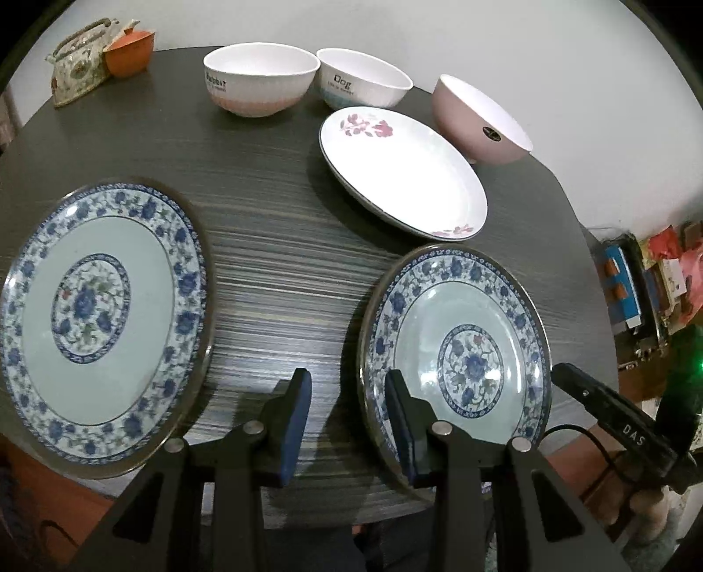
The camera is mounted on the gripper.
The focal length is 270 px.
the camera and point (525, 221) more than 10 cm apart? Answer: yes
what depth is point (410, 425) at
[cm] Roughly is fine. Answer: 8 cm
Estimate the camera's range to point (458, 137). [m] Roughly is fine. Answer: 0.25 m
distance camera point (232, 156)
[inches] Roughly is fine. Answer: 7 in
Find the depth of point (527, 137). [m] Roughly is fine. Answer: 0.25 m
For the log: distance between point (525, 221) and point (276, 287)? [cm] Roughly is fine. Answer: 34 cm
